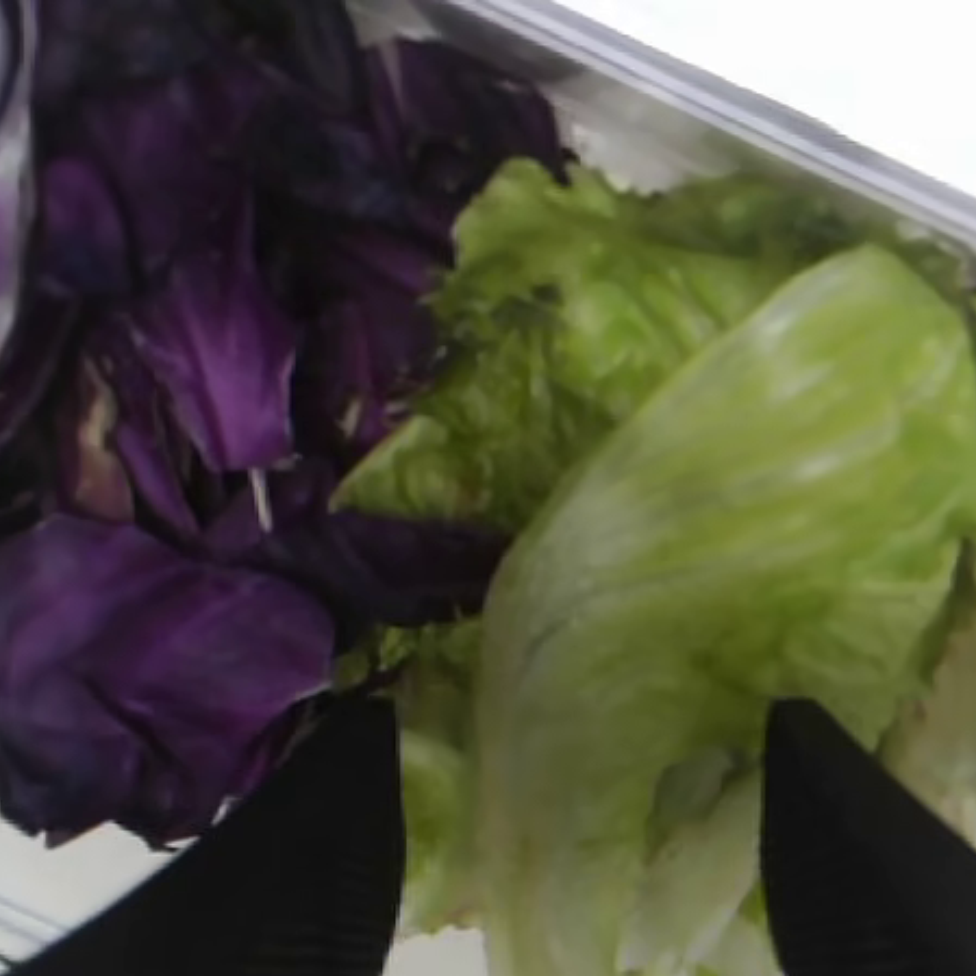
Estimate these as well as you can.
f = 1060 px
The gripper, to aim squarely at the light green lettuce at pixel (753, 566), must move in the image up.
The forward distance from the fingertips along the approach axis to the light green lettuce at pixel (753, 566) is 10mm.
The horizontal offset in the image from the tool tip to the light green lettuce at pixel (753, 566) is 19mm to the right.
